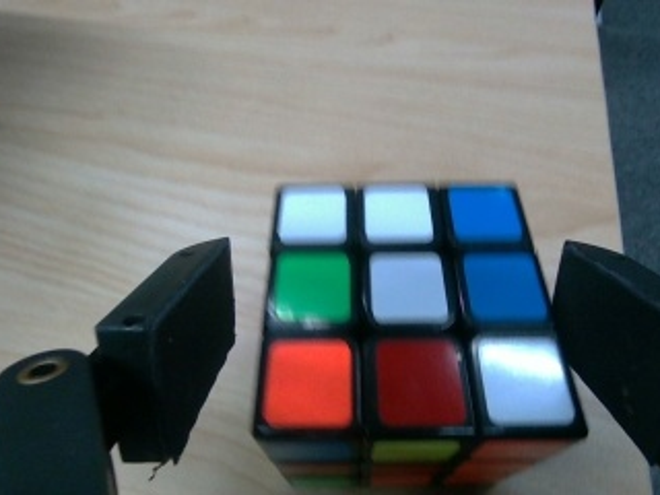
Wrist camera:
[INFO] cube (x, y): (407, 310)
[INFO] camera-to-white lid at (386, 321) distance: Not found.
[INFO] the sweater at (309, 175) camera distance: Not in view.
